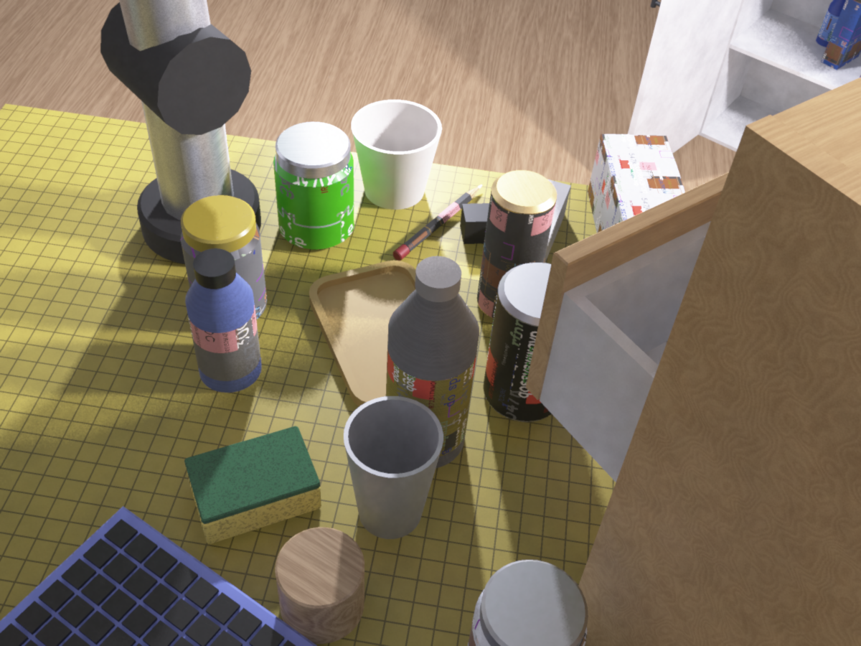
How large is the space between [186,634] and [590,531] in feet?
0.965

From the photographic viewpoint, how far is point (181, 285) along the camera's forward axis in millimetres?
847

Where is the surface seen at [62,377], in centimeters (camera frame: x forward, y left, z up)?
(76.9, 30.0, -4.4)

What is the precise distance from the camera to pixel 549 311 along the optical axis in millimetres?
537

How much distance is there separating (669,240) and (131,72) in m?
0.444

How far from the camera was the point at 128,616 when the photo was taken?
0.618 m

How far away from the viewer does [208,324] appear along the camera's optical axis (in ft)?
2.322

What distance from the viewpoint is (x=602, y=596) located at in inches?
22.74

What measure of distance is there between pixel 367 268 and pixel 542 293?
8.65 inches

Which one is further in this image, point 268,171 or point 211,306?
point 268,171

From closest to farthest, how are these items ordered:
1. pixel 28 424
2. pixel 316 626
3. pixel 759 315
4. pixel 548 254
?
pixel 759 315, pixel 316 626, pixel 28 424, pixel 548 254

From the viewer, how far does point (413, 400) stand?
0.652 m

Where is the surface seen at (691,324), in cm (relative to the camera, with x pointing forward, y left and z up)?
(40.8, -11.3, 0.0)

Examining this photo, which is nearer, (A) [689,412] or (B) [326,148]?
(A) [689,412]

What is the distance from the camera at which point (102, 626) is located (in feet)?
2.010

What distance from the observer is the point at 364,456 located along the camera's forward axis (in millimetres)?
676

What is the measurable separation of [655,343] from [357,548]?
0.237 meters
